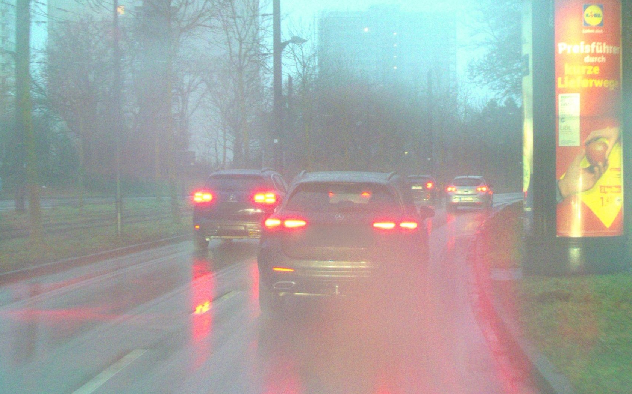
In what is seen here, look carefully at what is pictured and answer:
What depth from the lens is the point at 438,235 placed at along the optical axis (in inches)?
514

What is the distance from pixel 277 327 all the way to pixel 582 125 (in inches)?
267

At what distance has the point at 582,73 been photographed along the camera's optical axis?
1801cm

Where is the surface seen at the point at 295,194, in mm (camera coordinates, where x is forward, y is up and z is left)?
(13358, 22, 211)

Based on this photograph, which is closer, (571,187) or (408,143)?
(408,143)

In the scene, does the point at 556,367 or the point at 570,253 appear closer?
the point at 556,367

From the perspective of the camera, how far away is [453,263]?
13080 mm

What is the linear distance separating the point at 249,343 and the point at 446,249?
2.22 m

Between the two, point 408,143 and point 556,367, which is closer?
point 556,367

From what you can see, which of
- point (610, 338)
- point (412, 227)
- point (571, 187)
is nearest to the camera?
point (610, 338)

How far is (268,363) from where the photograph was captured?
13.1 m

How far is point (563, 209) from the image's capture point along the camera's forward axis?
18.2 meters

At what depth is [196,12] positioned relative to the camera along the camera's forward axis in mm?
32219

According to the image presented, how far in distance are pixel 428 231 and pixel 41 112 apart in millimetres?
11361

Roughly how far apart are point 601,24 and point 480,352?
6838mm

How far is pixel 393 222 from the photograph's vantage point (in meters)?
13.1

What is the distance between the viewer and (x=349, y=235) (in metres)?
13.2

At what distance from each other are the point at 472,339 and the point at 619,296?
2.47 m

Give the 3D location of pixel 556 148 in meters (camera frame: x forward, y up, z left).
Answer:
(18.15, 0.68, -3.39)

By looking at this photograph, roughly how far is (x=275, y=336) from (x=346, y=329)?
0.72 m

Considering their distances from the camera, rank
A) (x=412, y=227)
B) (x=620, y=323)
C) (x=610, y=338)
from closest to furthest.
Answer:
(x=610, y=338)
(x=620, y=323)
(x=412, y=227)

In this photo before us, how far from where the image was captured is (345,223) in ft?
43.2

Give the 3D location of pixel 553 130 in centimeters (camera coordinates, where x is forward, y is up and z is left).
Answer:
(1821, 94, -336)
